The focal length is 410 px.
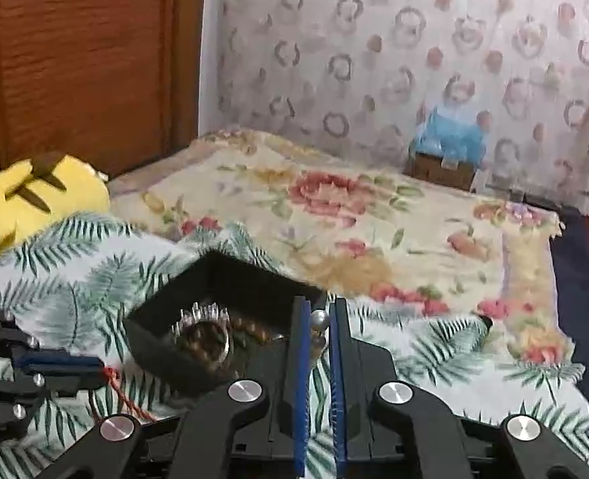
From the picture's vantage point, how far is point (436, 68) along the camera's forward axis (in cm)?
186.1

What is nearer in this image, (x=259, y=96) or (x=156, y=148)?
(x=156, y=148)

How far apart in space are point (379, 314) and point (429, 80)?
5.118 ft

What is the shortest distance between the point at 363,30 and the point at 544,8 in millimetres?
947

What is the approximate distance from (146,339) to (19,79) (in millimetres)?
902

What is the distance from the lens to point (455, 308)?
33.41 inches

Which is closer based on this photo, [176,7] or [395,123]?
[176,7]

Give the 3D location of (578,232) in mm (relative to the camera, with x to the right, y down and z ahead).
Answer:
(958, -8, 1149)

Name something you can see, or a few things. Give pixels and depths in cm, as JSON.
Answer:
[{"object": "floral bed", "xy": [355, 214], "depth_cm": 120.5}, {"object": "box", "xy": [222, 328], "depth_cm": 33.8}]

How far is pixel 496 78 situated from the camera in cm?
175.8

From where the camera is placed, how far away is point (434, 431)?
0.068 metres

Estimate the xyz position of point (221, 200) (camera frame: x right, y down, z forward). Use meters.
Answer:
(-0.215, -0.112, 1.191)

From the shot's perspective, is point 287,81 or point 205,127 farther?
point 205,127

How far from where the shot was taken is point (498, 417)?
0.990 feet

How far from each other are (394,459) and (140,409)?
28.9 centimetres

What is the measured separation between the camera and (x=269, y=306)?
0.388m

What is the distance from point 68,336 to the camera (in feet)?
1.166

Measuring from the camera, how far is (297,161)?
147.7 centimetres
